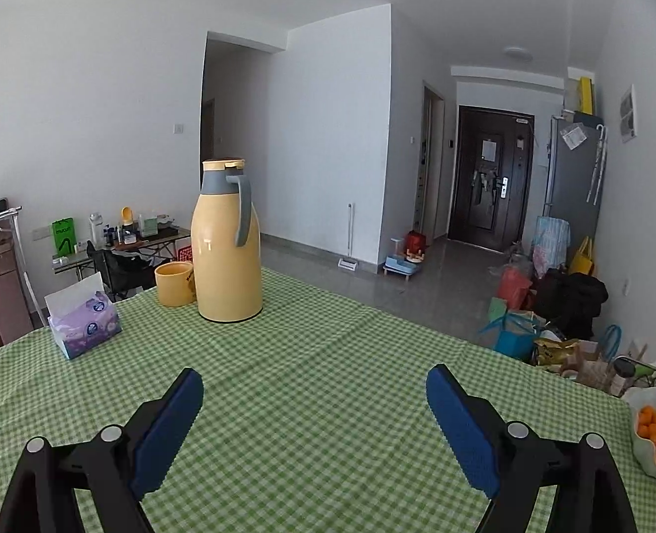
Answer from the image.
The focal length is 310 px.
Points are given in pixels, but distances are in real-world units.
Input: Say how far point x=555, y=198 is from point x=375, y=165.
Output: 1.72 m
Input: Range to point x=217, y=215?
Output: 0.51 m
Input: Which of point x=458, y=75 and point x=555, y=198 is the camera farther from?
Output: Point x=458, y=75
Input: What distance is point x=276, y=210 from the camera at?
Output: 3.59 m
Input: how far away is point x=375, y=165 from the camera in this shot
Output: 2.68 m
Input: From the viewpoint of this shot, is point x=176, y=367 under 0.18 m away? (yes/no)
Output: No
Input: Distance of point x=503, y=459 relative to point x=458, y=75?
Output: 4.85 m
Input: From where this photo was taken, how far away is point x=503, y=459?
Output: 0.06 m
